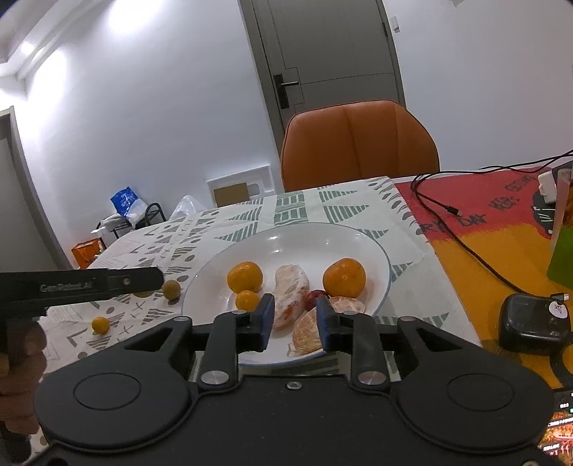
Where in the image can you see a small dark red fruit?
(315, 295)

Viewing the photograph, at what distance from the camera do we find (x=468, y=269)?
0.253 meters

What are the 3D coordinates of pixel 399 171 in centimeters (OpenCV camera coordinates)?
(32.6, -20.1, 76.7)

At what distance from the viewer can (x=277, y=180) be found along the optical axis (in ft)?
5.905

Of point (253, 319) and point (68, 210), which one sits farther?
point (68, 210)

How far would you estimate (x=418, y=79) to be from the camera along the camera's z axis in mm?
1188

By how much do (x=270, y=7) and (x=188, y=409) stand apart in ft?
6.284

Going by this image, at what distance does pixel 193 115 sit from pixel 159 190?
25.29 inches

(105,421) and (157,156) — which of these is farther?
(157,156)

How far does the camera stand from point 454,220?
13.48 inches

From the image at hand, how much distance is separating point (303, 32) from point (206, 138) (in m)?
0.970

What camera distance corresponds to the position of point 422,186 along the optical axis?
47.1 cm

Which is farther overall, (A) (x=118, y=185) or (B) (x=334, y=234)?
(A) (x=118, y=185)

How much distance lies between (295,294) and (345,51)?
1691 mm

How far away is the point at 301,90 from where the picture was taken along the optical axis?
1.511 meters

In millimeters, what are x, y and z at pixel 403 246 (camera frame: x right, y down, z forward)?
(130, 11, 299)

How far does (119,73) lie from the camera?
4.591ft

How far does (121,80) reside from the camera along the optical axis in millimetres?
1428
